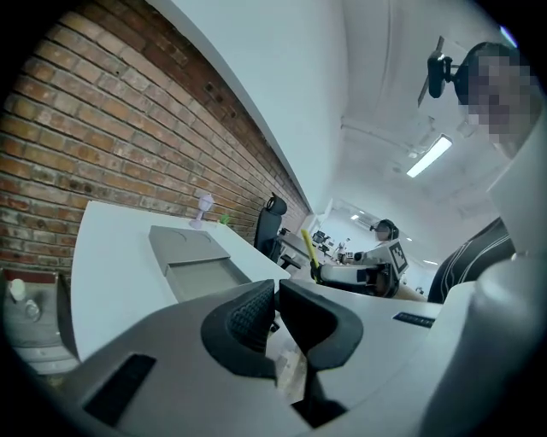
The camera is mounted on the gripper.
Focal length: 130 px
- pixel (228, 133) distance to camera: 608 mm.
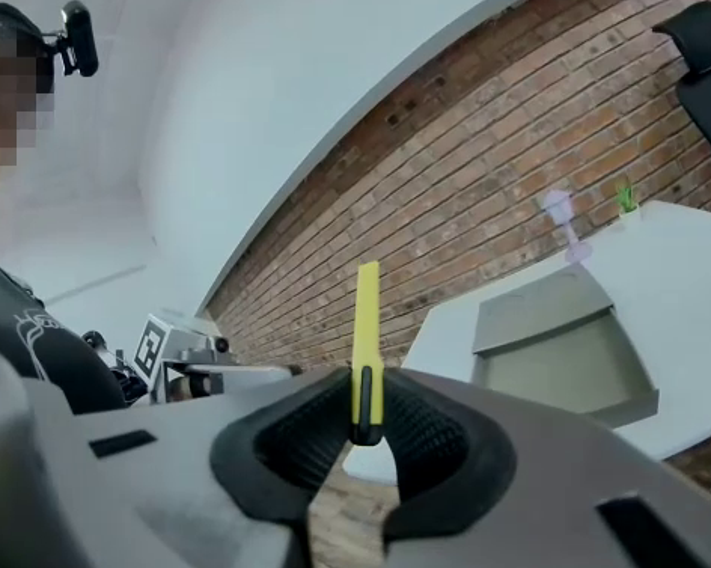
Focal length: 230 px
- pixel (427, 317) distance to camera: 751 mm.
